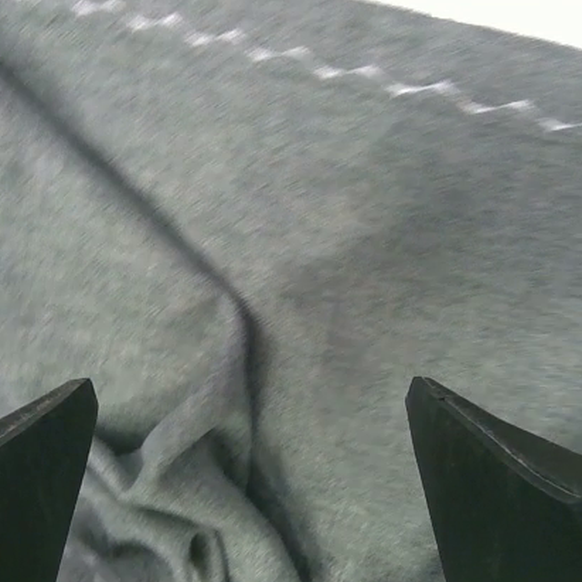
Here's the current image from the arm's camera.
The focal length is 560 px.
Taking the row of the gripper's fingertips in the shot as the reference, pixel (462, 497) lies below it.
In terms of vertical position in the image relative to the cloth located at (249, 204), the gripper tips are further down.
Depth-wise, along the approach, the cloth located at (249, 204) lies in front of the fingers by 8.0 centimeters.
